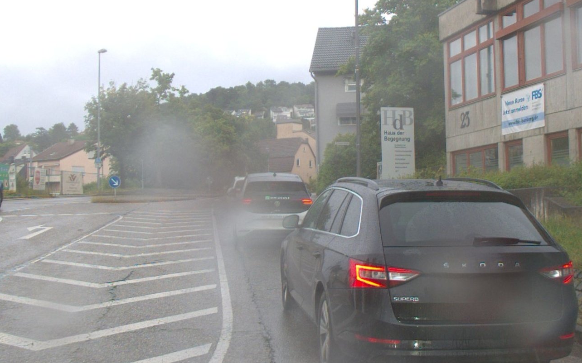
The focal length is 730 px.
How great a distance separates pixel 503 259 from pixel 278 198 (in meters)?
10.7

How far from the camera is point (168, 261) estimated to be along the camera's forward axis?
1324cm

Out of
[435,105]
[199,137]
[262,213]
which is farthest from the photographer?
[199,137]

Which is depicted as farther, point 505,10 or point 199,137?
point 199,137

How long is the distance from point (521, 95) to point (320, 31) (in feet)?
97.6

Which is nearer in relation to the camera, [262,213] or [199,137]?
[262,213]

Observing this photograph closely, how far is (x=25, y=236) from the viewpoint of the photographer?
1814 cm

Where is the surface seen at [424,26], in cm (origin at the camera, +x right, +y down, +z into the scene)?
(576, -634, 3114)

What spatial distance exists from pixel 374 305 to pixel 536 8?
1954cm

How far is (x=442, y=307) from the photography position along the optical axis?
178 inches

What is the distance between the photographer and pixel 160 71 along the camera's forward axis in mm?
67310

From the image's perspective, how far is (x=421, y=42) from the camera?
94.3 ft

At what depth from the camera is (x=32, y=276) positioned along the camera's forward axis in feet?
36.8

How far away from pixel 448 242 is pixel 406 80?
25552 millimetres

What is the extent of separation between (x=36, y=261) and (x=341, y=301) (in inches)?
385

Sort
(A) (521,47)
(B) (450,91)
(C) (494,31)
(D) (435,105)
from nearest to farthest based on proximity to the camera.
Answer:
(A) (521,47) → (C) (494,31) → (B) (450,91) → (D) (435,105)

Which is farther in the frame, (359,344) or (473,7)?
(473,7)

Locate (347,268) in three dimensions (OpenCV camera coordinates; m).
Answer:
(0.35, 0.52, 4.56)

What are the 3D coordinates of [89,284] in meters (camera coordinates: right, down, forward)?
(-2.83, 1.37, 10.40)

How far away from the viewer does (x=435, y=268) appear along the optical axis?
4.45 m

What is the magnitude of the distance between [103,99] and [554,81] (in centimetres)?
4241

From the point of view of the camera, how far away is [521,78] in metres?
21.8

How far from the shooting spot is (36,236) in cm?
1844
